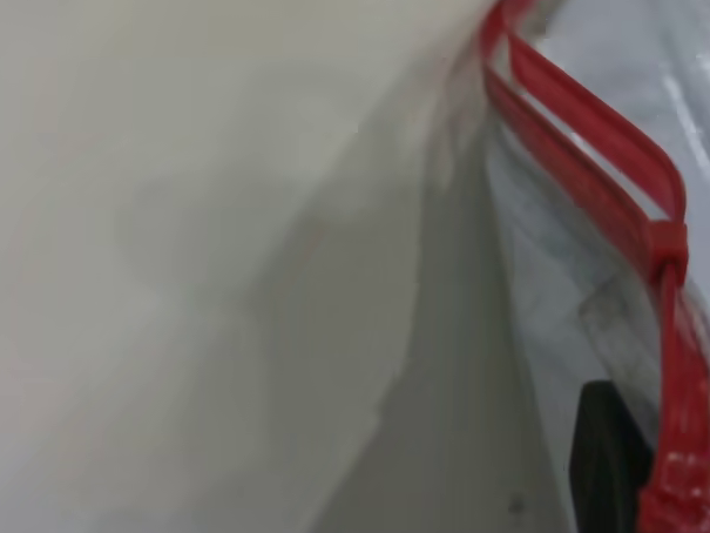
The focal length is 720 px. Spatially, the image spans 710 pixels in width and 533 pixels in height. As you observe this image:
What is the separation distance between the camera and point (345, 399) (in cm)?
17.9

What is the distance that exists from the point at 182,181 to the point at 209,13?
60 millimetres

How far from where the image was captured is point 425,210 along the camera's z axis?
0.217 metres

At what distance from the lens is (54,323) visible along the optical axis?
6.33 inches

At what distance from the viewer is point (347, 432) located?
0.576 ft

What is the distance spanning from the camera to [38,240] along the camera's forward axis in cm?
16.8

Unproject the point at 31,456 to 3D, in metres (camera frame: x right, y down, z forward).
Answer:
(-0.065, 0.038, 0.147)

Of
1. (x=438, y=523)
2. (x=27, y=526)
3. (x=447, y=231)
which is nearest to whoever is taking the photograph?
(x=27, y=526)

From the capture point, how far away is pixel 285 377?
17.6cm

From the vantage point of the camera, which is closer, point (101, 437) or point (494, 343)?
point (101, 437)

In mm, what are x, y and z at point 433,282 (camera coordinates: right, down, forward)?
(23, 5, 206)

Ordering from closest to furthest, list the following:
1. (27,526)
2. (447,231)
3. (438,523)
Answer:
(27,526)
(438,523)
(447,231)

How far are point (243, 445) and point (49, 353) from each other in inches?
1.83

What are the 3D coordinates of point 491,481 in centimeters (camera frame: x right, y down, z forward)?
(3.5, 5.5, 18.4)

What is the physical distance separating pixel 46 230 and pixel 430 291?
10.0 cm

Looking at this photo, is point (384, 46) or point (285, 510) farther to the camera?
point (384, 46)

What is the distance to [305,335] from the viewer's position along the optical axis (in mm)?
183

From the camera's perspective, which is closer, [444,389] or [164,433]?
[164,433]

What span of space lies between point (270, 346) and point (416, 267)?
0.169 ft

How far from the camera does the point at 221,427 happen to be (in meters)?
0.164

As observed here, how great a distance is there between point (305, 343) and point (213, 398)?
0.090 ft

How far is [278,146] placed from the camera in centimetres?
20.6

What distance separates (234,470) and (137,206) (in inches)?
2.73
